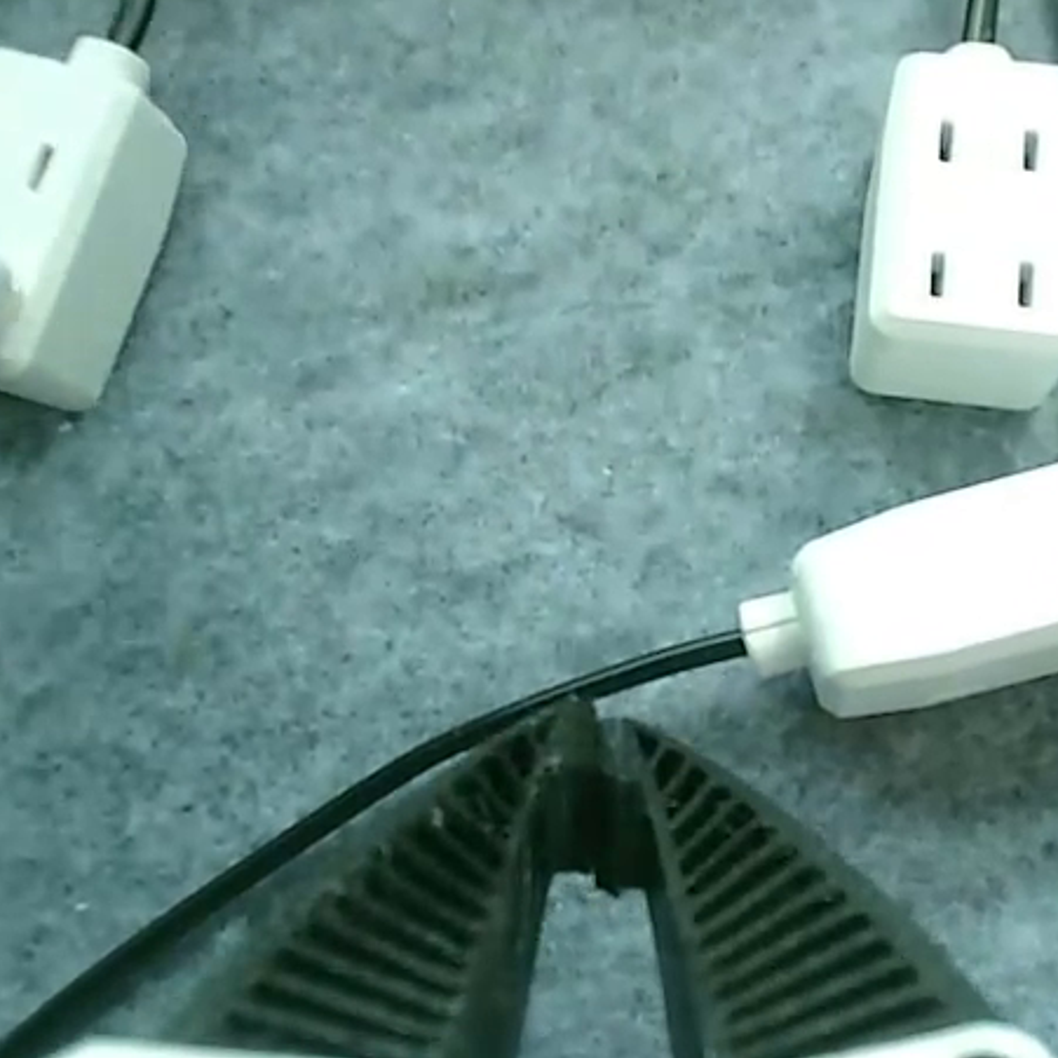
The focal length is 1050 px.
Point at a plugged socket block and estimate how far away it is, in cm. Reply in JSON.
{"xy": [55, 160], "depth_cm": 15.5}
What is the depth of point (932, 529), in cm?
12.7
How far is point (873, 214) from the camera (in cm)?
15.3
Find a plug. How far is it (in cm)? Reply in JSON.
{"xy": [972, 294], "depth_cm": 14.3}
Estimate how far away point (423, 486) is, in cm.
15.9
